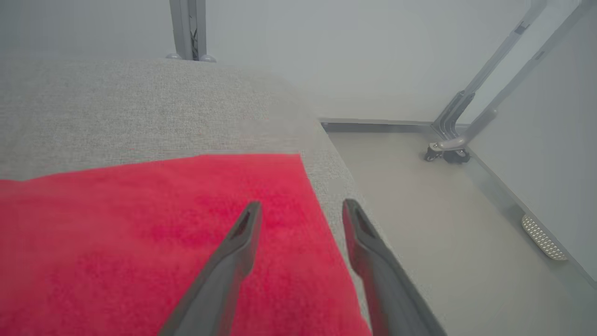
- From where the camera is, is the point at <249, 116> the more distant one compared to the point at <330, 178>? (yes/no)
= Yes
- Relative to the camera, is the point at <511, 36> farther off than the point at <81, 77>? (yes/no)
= Yes
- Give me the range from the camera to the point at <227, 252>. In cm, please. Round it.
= 8
